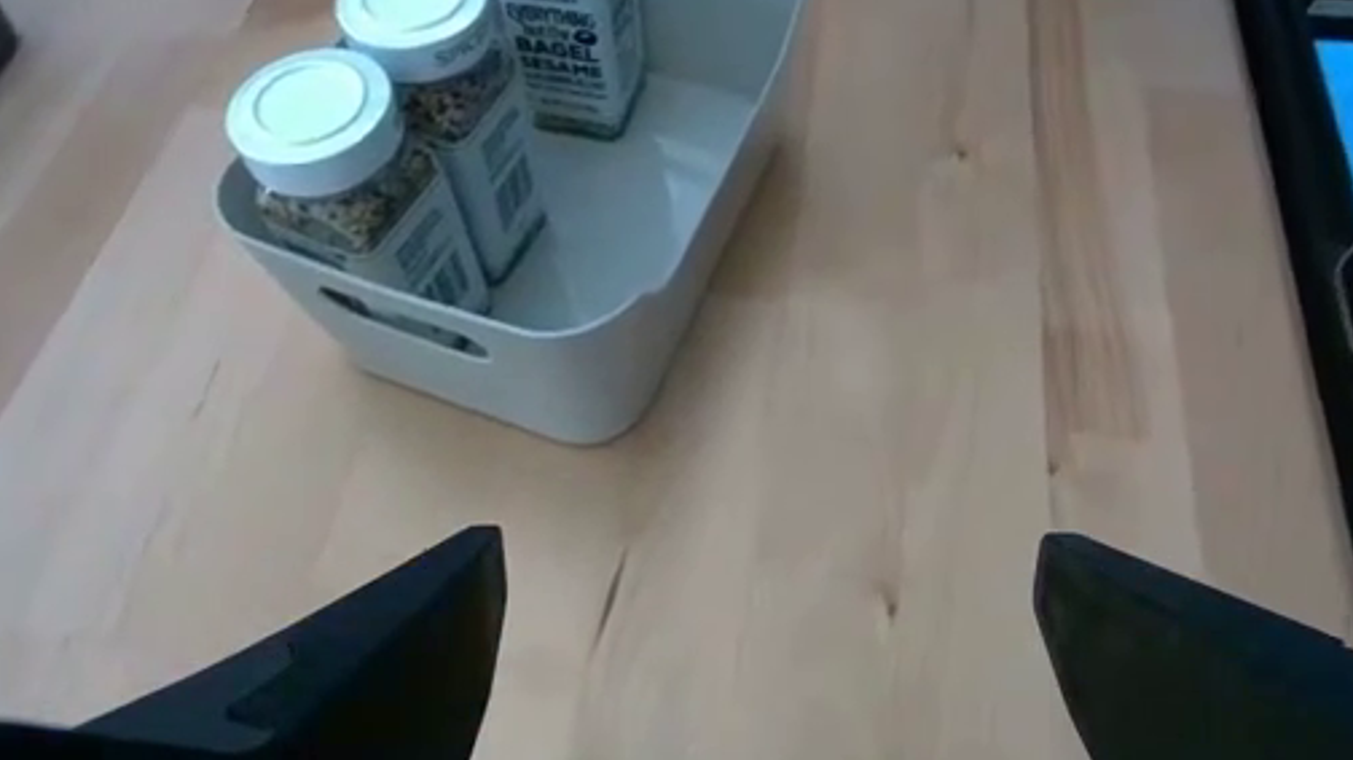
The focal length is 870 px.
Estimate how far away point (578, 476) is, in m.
0.300
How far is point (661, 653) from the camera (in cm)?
27.1
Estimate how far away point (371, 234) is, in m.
0.249
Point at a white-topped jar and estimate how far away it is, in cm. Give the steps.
Pixel: (355, 200)
Edge pixels: (277, 237), (433, 159)
Size in the image = sqrt((433 - 277)^2 + (237 - 159)^2) = 174 px
Real size: about 5.2 cm
Distance = focal length * real size / size in the image = 870 * 5.2 / 174 = 26.0 cm
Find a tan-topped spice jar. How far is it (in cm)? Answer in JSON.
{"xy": [570, 4], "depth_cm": 31.3}
